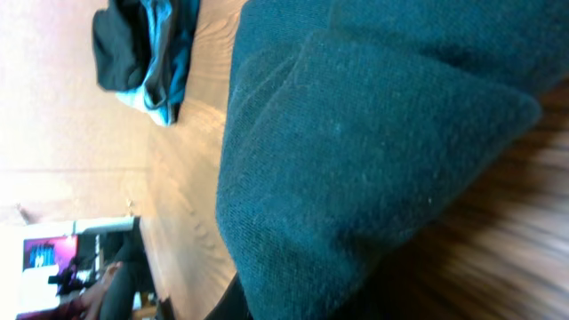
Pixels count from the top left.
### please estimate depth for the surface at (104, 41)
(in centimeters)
58.1 cm.

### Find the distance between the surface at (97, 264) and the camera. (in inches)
105.1 in.

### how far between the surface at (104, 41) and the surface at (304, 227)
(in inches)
26.1 in.

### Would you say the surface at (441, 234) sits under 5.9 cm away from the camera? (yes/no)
No.

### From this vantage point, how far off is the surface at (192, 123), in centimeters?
48.2 cm.

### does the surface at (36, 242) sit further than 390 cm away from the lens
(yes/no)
No.

